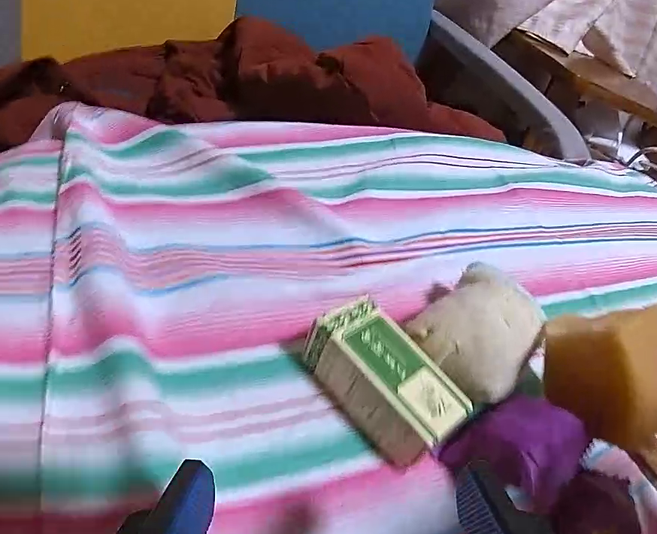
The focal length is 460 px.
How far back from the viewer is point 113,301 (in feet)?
0.631

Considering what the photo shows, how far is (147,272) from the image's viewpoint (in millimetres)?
224

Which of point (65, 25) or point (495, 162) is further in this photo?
point (65, 25)

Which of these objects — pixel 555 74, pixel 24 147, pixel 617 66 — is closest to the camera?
pixel 24 147

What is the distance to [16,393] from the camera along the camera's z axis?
0.531ft

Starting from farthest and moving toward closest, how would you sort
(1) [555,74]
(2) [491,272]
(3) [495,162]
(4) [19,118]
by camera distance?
(1) [555,74] → (4) [19,118] → (3) [495,162] → (2) [491,272]

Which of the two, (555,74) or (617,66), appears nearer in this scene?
(555,74)

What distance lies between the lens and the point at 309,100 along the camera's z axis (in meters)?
0.421

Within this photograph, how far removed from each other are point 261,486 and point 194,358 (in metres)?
0.066

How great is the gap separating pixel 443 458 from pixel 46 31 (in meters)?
0.842

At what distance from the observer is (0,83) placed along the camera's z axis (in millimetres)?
415

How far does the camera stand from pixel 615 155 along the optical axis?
2.800 ft

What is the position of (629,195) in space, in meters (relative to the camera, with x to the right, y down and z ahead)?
(0.336, -0.094, 0.440)

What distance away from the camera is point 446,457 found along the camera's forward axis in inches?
7.43

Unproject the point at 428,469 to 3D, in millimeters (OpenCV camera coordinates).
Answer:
(44, 88, 186)

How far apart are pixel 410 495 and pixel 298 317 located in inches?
3.93

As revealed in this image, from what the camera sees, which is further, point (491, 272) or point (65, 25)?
point (65, 25)

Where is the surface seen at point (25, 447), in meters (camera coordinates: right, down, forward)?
(-0.124, 0.067, 0.147)

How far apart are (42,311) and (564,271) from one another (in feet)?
1.086

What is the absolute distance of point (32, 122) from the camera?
43.2 cm

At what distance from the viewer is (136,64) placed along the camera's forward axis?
62.3 cm

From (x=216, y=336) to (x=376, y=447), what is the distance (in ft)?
0.290

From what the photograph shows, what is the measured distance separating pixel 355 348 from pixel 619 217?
1.160 ft
